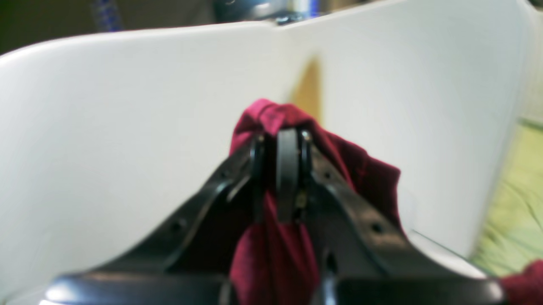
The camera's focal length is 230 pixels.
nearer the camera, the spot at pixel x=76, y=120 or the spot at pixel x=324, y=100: spot at pixel x=76, y=120
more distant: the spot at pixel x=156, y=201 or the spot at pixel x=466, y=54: spot at pixel x=156, y=201
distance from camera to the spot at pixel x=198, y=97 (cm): 42
